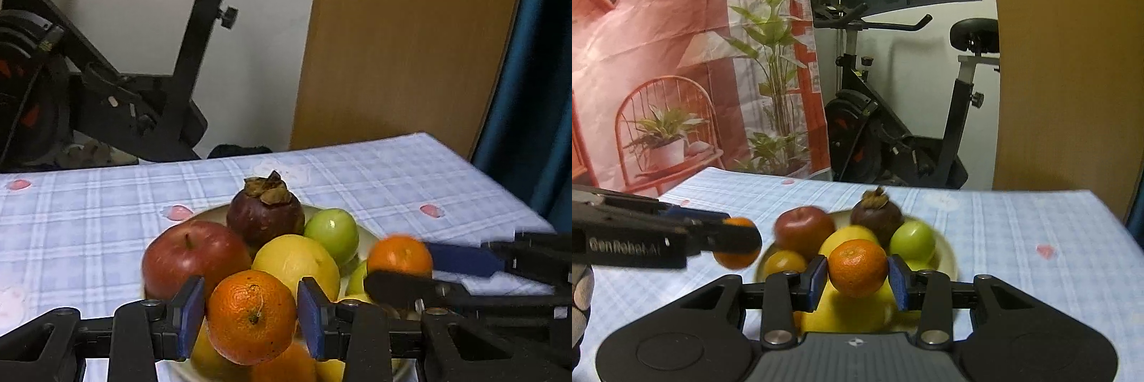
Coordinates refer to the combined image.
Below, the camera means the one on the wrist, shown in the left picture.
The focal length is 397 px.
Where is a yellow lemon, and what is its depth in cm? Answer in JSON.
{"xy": [296, 261], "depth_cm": 23.7}
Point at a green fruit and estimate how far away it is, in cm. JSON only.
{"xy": [331, 227], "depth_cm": 28.8}
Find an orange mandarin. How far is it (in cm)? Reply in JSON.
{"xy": [250, 318], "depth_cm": 13.8}
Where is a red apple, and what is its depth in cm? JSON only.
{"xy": [192, 257], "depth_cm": 23.2}
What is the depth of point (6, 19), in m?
0.891
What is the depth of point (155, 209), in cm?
36.2
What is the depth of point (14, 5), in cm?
88.8
